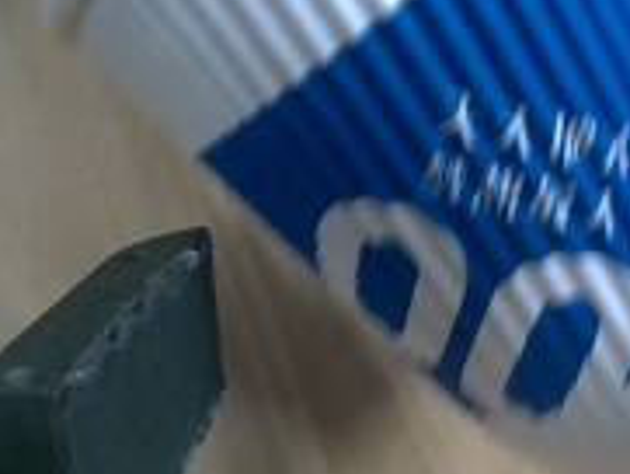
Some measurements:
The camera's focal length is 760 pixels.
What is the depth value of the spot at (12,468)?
Around 6.8 centimeters.
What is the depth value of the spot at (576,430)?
Around 9.5 centimeters.
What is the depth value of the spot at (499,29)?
Around 7.2 centimeters.
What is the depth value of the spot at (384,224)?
Around 8.5 centimeters.
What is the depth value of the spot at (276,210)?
Around 9.1 centimeters.
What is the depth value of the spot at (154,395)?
Around 8.2 centimeters.
